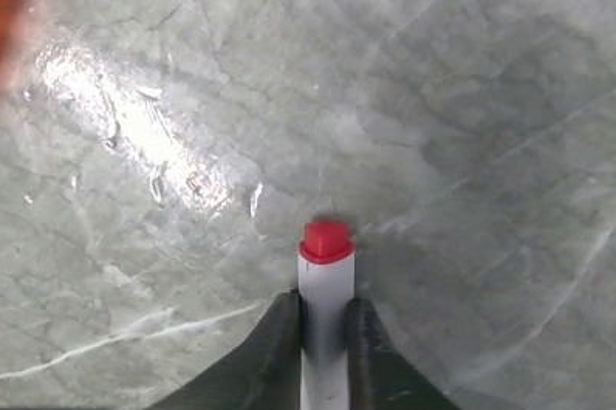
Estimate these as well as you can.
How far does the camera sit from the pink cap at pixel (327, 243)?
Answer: 137 mm.
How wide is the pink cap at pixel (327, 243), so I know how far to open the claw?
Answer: 11 mm.
